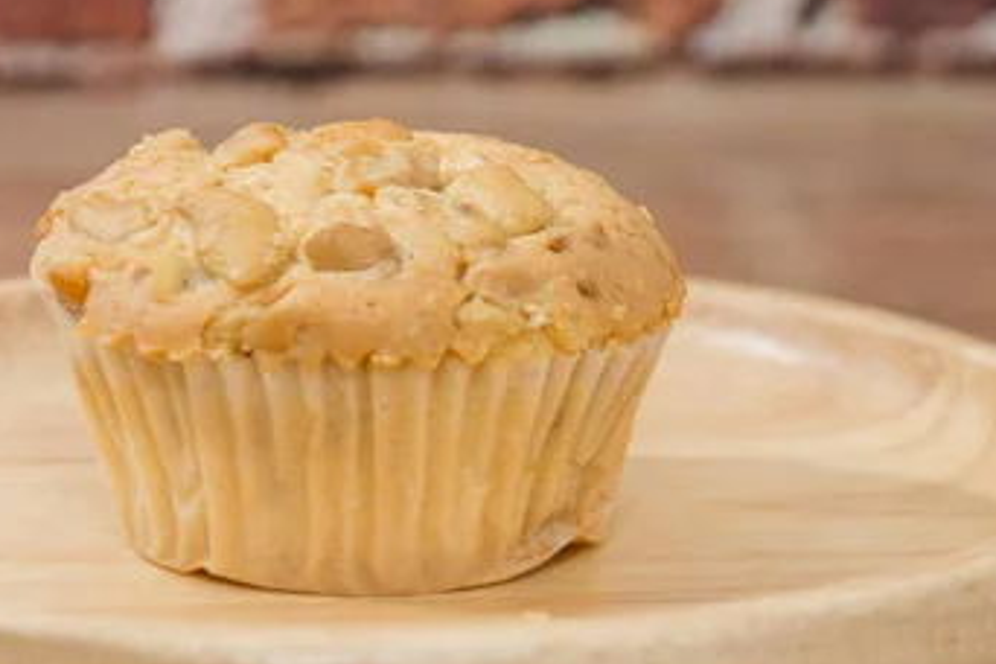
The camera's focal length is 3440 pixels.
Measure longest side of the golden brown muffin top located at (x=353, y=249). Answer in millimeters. About 71 millimeters, I think.
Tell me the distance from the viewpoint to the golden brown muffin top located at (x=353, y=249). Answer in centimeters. I'd estimate 37.5 centimeters.
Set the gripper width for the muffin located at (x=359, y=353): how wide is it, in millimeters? Best guess: 66 millimeters.
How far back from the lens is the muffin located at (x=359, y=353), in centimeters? Around 37.3 centimeters.
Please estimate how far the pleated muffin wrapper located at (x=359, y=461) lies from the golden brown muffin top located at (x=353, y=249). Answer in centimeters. Just about 2.7 centimeters.
